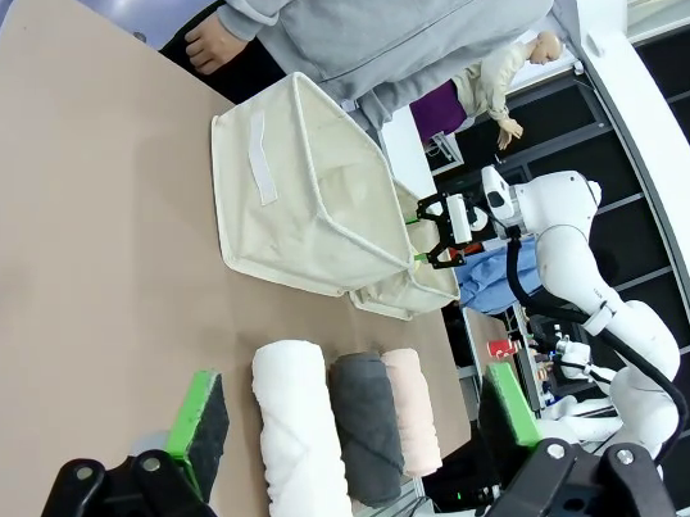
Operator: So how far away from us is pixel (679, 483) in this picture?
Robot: The camera's distance to pixel (679, 483) comes out to 2.910 meters.
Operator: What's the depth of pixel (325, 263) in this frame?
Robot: Pixel (325, 263) has a depth from the camera of 0.574 meters.
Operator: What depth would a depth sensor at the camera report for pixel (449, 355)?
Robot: Relative to the camera, pixel (449, 355) sits at a depth of 1.203 meters.
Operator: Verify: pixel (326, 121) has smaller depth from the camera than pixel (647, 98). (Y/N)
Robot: Y
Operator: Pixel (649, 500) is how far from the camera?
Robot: In this image, the depth of pixel (649, 500) is roughly 0.074 meters.
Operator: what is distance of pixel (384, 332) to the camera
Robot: Relative to the camera, pixel (384, 332) sits at a depth of 0.860 meters.
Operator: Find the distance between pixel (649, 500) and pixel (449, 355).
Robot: The real-world distance between pixel (649, 500) and pixel (449, 355) is approximately 1.168 meters.
